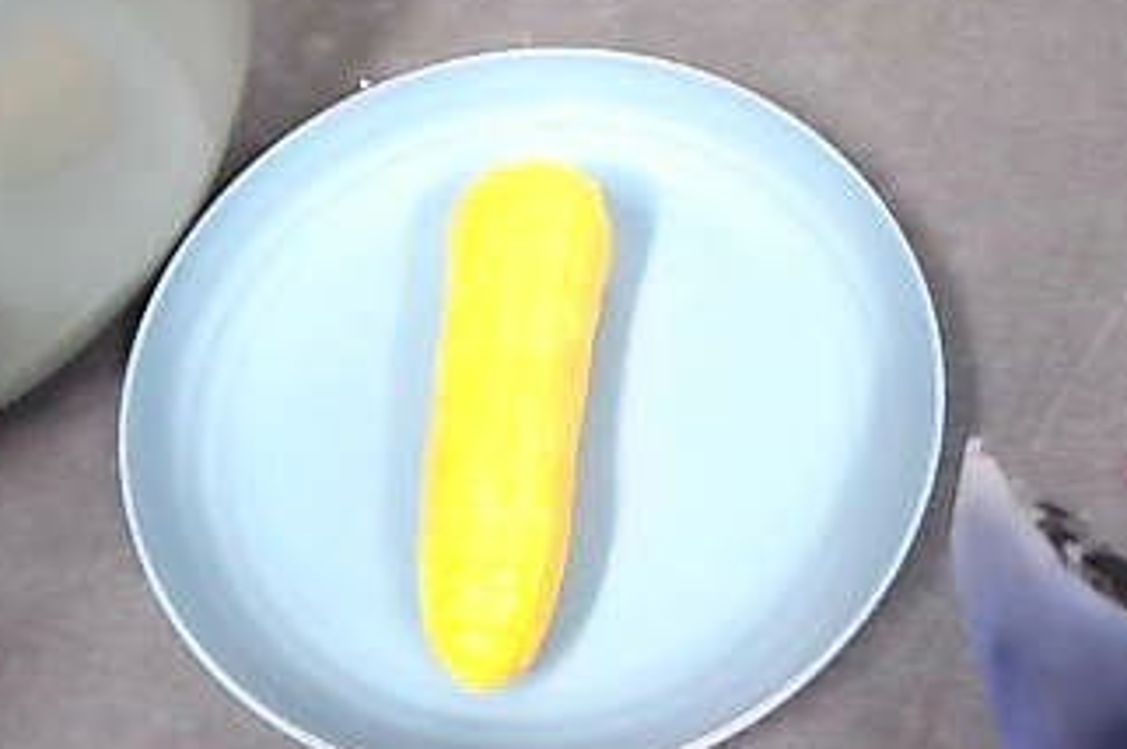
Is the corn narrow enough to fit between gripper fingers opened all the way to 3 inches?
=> Yes
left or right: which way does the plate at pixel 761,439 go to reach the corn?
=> Left
